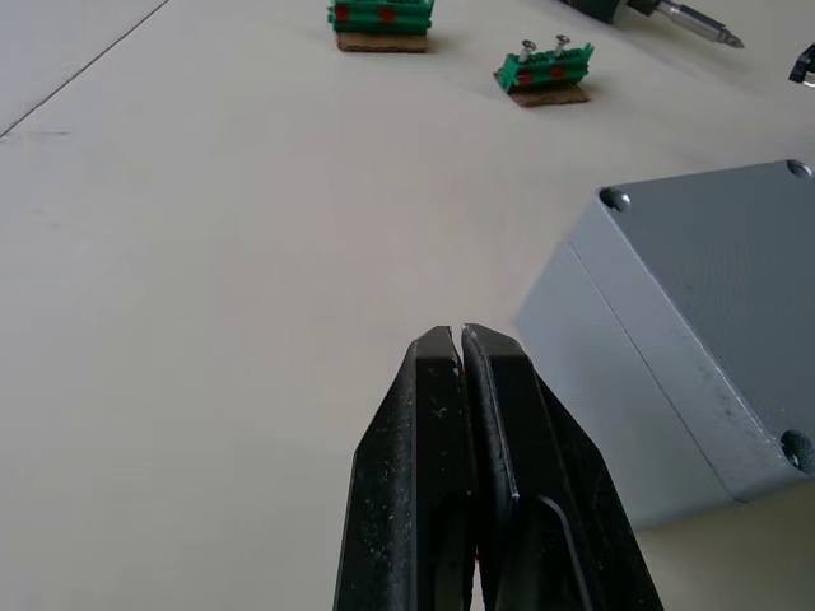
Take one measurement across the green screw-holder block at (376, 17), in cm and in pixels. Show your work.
Physical size ≈ 4.6 cm
Edge pixels: (329, 17), (429, 17)
Apparent size = 429 - 329 = 100 px
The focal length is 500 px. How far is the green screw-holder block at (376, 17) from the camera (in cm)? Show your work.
Distance from the camera = focal length * physical size / apparent size = 500 * 4.6 / 100 = 23.0 cm
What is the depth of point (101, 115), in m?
0.178
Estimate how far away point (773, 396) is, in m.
0.087
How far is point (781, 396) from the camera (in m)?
0.087
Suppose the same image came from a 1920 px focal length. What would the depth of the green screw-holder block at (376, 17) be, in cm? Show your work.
Distance from the camera = focal length * physical size / apparent size = 1920 * 4.6 / 100 = 88.3 cm
